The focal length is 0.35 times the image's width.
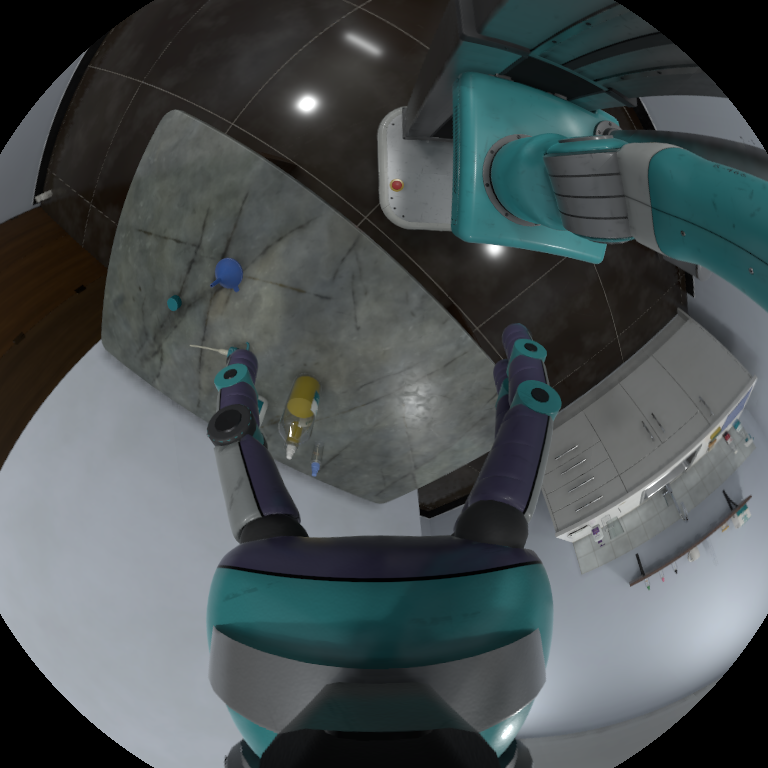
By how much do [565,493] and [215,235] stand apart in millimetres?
2098

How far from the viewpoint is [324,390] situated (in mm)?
628

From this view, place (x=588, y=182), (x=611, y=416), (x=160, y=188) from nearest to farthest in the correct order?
(x=588, y=182), (x=160, y=188), (x=611, y=416)

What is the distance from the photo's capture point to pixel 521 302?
4.145 ft

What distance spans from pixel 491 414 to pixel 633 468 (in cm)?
139.4

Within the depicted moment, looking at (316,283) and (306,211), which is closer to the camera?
(306,211)

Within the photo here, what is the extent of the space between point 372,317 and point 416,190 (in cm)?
58.9

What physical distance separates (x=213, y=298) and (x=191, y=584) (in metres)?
0.679

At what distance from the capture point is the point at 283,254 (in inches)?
16.51

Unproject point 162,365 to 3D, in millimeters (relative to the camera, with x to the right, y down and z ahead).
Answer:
(-605, -51, 562)

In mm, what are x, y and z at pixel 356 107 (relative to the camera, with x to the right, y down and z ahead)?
(-111, -1111, 671)

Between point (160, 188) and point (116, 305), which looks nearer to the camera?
point (160, 188)

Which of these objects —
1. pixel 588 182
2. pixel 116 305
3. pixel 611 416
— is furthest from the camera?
pixel 611 416

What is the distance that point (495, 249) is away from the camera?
1.089 m

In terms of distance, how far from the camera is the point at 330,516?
2.823ft

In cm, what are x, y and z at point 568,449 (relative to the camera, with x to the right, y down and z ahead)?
(130.7, 46.4, 156.4)

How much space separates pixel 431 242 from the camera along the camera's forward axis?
3.553ft

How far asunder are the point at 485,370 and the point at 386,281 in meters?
0.309

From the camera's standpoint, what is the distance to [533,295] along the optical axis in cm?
123.3

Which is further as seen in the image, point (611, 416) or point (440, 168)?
point (611, 416)

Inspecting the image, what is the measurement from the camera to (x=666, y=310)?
1.186 meters

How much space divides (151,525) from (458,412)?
85.8 centimetres

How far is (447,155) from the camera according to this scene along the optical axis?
0.654 meters
